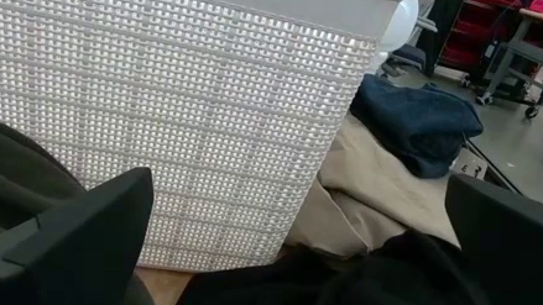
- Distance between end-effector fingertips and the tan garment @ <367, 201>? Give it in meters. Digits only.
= 0.223
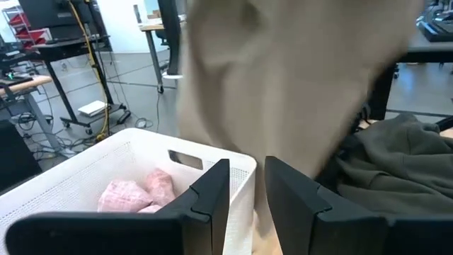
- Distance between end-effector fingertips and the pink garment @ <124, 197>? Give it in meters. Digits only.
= 0.287
